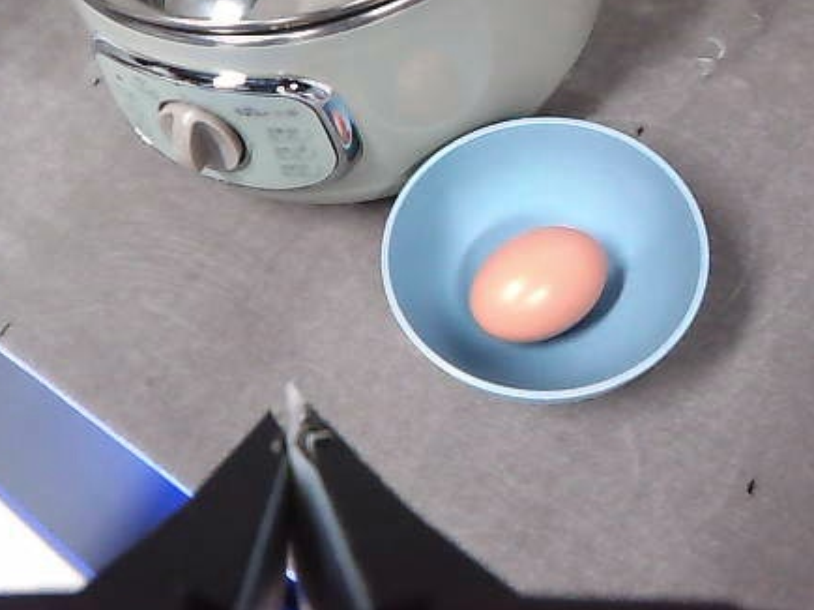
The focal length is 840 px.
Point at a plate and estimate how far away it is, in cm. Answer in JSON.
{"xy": [545, 167], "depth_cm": 36.4}
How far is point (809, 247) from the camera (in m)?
0.36
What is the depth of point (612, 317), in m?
0.35
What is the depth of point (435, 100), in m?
0.34
